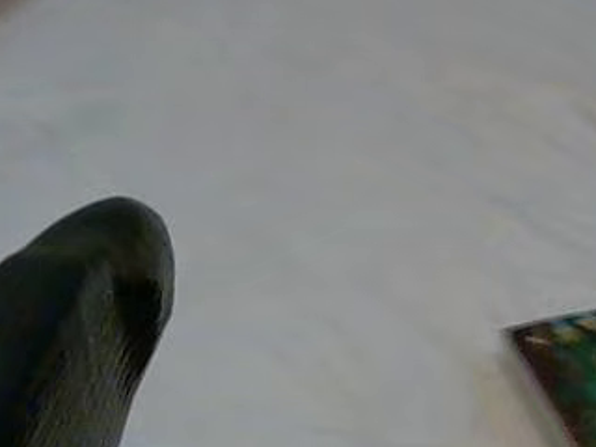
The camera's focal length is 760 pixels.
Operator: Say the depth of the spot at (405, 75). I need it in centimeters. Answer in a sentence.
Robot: The spot at (405, 75) has a depth from the camera of 59.5 centimeters.
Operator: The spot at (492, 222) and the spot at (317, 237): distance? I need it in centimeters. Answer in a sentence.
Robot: The actual distance between the spot at (492, 222) and the spot at (317, 237) is close to 10.2 centimeters.
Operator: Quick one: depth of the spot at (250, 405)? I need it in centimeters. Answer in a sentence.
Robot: In camera coordinates, the spot at (250, 405) has a depth of 32.4 centimeters.
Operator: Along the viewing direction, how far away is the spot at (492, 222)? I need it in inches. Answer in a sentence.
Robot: The z-distance from the camera to the spot at (492, 222) is 16.8 inches.
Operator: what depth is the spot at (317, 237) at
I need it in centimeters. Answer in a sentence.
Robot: Looking through the camera, the spot at (317, 237) is about 42.2 centimeters away.
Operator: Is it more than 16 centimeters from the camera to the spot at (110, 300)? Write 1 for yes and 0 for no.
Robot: 0
